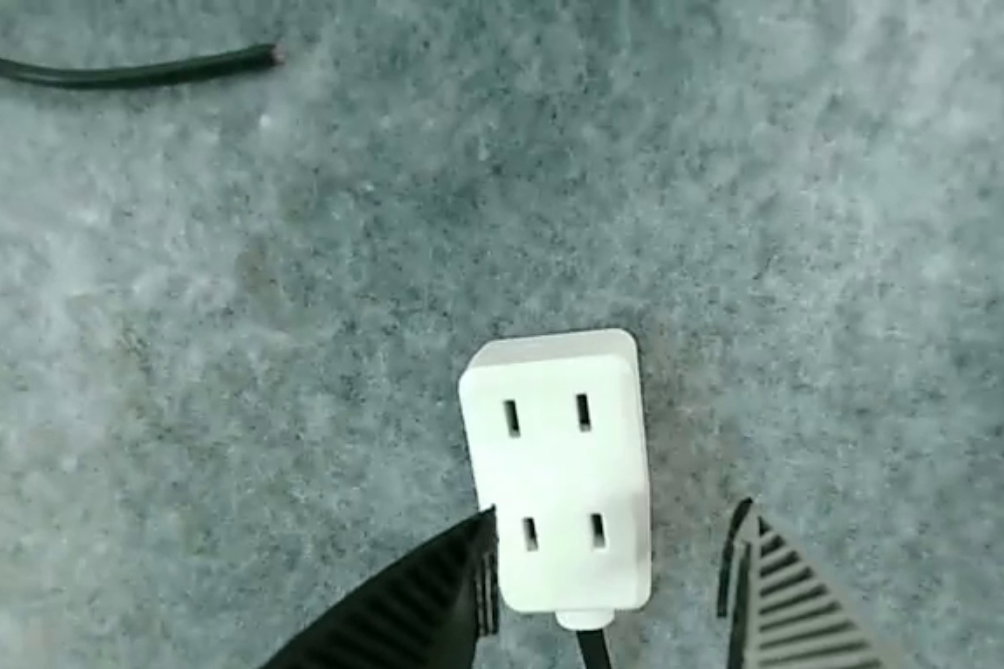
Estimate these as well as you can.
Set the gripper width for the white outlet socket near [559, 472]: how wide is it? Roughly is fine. Approx. 3cm
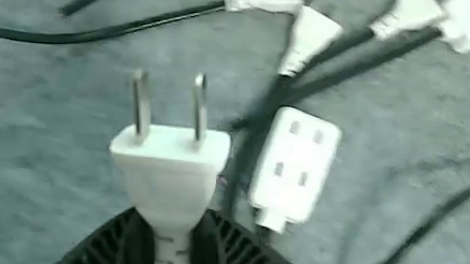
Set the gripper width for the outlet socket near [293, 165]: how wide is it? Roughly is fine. Approx. 3cm
